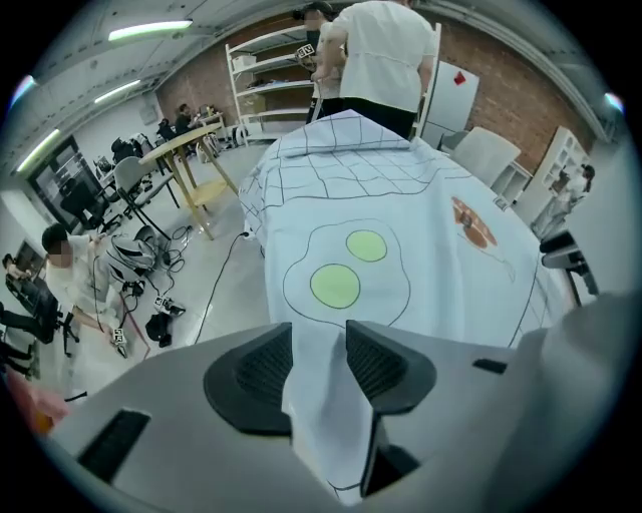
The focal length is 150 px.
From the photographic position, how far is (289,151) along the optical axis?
1.002ft

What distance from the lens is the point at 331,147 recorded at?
0.315 meters

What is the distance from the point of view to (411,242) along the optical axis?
16.1 centimetres

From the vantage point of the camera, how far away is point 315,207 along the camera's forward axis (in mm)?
191

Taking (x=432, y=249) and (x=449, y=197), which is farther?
(x=449, y=197)

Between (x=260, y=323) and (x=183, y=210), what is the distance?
1.554 meters

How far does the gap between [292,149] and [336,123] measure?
0.123 meters

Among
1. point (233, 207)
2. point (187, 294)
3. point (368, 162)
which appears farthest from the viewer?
point (233, 207)

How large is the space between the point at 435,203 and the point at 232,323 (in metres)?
0.942

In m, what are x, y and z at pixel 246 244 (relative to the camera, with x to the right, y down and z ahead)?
(-0.499, -0.041, 1.001)

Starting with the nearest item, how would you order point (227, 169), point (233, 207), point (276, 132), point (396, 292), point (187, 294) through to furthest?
point (396, 292) < point (187, 294) < point (233, 207) < point (227, 169) < point (276, 132)

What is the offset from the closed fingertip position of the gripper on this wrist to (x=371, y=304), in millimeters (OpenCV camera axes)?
(40, -6, 15)

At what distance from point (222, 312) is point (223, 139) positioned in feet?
13.958

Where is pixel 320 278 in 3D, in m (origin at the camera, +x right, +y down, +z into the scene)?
(0.003, 0.025, 0.137)

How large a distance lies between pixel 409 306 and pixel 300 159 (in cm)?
31.9

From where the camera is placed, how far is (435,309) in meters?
0.118

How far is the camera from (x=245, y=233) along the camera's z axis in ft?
3.432

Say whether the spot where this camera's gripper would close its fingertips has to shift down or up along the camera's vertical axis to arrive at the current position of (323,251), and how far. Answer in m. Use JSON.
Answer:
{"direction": "up", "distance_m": 0.052}

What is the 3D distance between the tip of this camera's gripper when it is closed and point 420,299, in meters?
0.093

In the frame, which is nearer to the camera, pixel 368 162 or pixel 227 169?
pixel 368 162

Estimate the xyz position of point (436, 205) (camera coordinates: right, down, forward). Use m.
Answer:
(0.196, -0.074, 0.204)

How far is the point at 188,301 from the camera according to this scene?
75.5cm

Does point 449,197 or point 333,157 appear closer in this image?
point 449,197

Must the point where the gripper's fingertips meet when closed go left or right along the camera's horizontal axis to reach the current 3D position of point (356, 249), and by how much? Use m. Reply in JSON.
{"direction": "right", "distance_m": 0.033}

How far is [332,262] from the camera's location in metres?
0.146

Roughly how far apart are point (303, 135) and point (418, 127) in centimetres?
217.7

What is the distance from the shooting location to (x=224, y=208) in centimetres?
126.0
